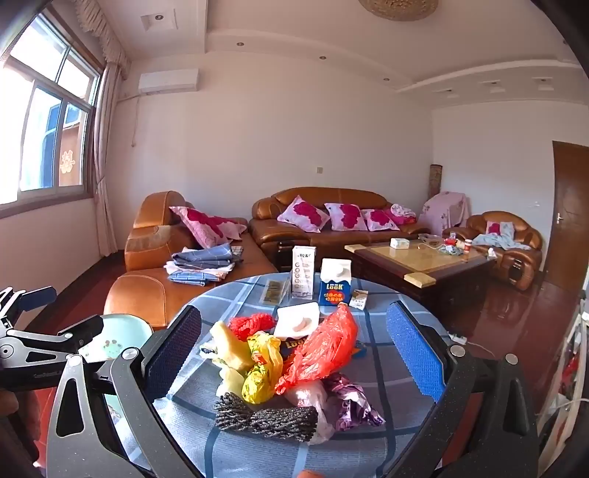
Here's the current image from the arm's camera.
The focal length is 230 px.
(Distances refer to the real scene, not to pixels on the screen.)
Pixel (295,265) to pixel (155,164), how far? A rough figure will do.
263 centimeters.
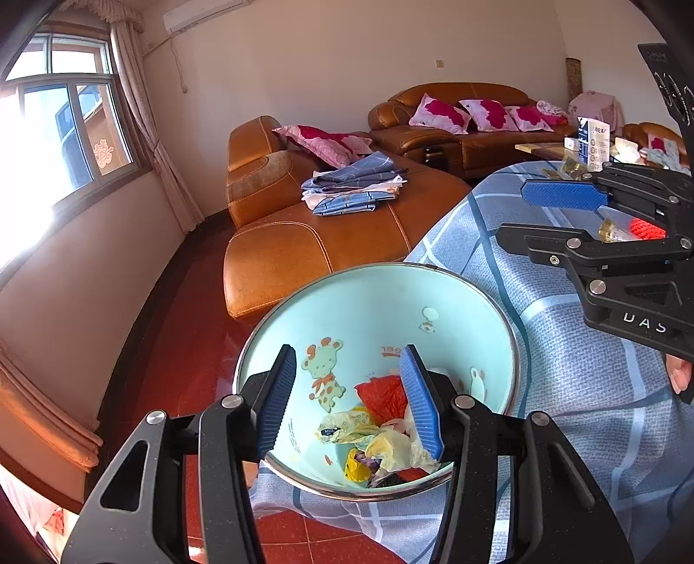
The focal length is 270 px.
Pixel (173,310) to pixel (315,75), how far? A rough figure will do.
228 centimeters.
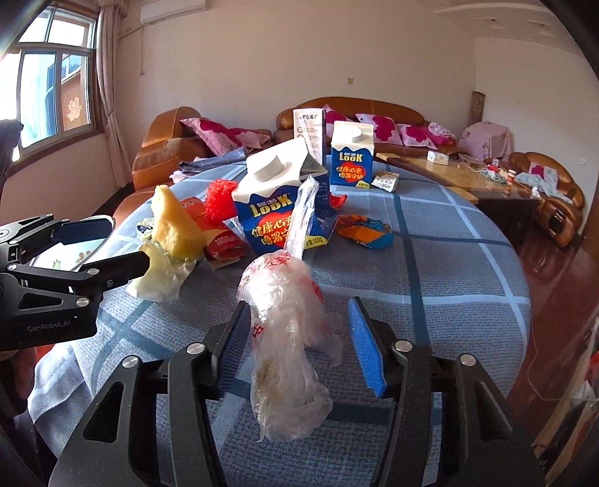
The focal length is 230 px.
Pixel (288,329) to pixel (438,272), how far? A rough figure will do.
16 centimeters.
